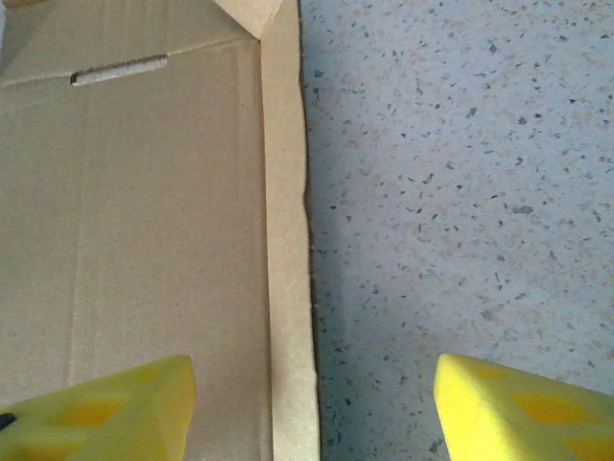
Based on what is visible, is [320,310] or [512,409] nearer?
[512,409]

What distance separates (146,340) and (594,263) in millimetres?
186

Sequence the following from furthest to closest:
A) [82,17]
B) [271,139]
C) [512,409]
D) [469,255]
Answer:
[82,17], [271,139], [469,255], [512,409]

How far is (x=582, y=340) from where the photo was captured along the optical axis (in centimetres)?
13.5

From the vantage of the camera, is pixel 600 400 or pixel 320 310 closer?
pixel 600 400

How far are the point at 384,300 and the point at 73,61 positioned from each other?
0.699 feet

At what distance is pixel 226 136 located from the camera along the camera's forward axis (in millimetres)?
181

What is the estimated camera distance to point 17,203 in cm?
19.7

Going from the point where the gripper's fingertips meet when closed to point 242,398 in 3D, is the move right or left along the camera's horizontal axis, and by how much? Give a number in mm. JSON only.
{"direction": "left", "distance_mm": 29}

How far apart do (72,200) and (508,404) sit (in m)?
0.21

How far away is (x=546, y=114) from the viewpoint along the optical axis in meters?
0.15

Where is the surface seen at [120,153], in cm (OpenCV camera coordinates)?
(-9.6, -4.2, 19.1)

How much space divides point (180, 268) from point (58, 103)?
124 mm

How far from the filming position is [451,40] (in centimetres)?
16.9

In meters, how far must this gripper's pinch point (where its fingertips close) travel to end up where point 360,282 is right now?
0.07

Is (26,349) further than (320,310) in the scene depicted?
Yes

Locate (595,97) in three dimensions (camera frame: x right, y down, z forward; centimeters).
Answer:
(11.7, -5.6, 15.2)

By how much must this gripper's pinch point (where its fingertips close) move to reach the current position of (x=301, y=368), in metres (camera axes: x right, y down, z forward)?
(-0.004, 0.018, 0.055)

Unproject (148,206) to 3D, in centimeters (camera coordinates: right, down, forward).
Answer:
(-7.8, -1.3, 18.1)

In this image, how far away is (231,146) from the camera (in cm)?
17.9

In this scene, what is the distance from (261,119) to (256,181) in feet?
0.10

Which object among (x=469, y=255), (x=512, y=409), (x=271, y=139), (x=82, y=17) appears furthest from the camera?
(x=82, y=17)

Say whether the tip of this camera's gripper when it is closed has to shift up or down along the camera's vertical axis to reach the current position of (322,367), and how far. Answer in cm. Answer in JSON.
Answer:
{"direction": "down", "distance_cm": 1.9}

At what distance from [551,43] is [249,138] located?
139mm

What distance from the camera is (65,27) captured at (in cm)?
21.6

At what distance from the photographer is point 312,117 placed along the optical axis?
0.572ft

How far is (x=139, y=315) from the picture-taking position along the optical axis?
0.17m
